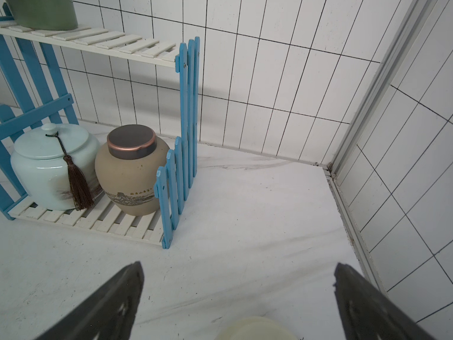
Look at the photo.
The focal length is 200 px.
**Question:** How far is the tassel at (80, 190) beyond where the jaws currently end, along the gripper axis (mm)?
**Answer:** ~215 mm

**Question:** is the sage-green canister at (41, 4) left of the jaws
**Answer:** yes

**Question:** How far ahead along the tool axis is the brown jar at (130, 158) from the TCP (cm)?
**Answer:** ~21.5 cm

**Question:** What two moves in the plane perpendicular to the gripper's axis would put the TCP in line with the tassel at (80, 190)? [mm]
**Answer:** left 268 mm, then down 102 mm

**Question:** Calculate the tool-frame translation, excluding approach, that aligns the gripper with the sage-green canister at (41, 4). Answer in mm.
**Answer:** left 282 mm, then up 148 mm

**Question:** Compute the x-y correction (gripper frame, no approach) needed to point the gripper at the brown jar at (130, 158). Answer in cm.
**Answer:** left 17.0 cm, then down 4.5 cm

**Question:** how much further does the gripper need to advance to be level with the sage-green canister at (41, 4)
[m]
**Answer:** ~0.279 m

